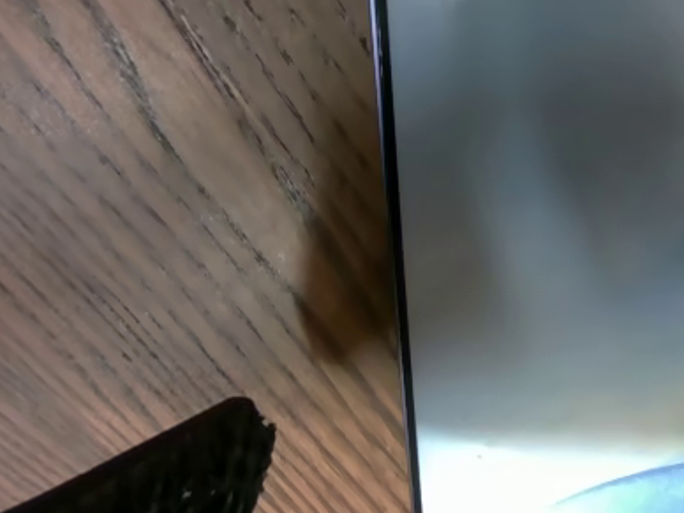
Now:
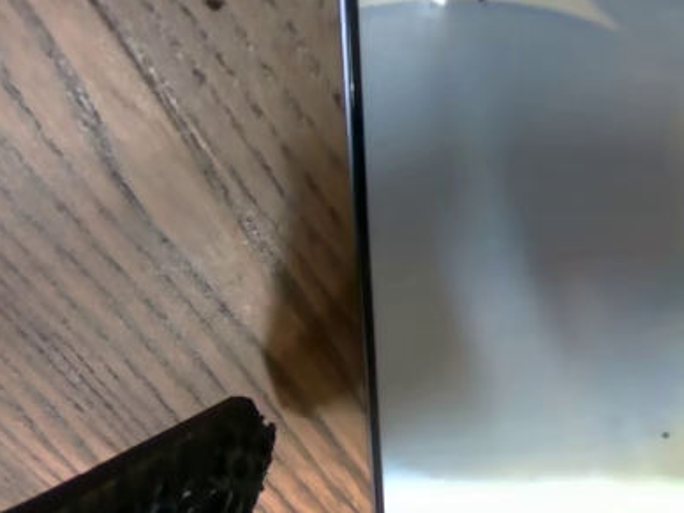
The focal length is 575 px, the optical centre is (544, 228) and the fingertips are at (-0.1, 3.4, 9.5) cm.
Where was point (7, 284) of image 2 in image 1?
[56, 237]
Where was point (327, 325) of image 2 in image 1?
[358, 271]
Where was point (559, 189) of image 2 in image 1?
[582, 124]
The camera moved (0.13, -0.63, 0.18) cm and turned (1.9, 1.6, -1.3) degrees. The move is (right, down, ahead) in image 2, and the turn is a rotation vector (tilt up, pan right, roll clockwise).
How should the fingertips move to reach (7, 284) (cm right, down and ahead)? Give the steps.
In image 1: (56, 237)
Lens distortion: small
With the camera's turn undone = (56, 237) rotated by (-1.9, -1.6, 1.3) degrees = (27, 245)
Disparity in y = 245 - 284 = -39 px
Pixels from centre = 245 - 228 = 17 px
Depth = (focal length * move down - pixels from centre * move ahead) / disparity = (575 * (-0.63) - 17 * 0.18) / (-39) = (-362.25 - 3.06) / (-39) = -365.31 / (-39) = 9.4 cm
Right of the camera ≈ -8.9 cm
Down from the camera ≈ 0.9 cm
Offset = (right, down, depth) - fingertips = (-8.9, 0.9, 9.4) - (-0.1, 3.4, 9.5) = (-8.8, -2.5, -0.1) cm
If I closed now, would that point be between the fingertips? no
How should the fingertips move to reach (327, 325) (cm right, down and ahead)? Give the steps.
In image 1: (358, 271)
Lens distortion: small
With the camera's turn undone = (358, 271) rotated by (-1.9, -1.6, 1.3) degrees = (338, 286)
Disparity in y = 286 - 325 = -39 px
Pixels from centre = 286 - 228 = 58 px
Depth = (focal length * move down - pixels from centre * move ahead) / disparity = (575 * (-0.63) - 58 * 0.18) / (-39) = (-362.25 - 10.44) / (-39) = -372.69 / (-39) = 9.6 cm
Right of the camera = (x - centre x) * depth / focal length = (327 - 544) * 9.6 / 575 = -3.6 cm
Down from the camera = (y - centre y) * depth / focal length = (325 - 228) * 9.6 / 575 = 1.6 cm
Offset = (right, down, depth) - fingertips = (-3.6, 1.6, 9.6) - (-0.1, 3.4, 9.5) = (-3.5, -1.8, 0.1) cm
If I closed now, would that point be between the fingertips? maybe
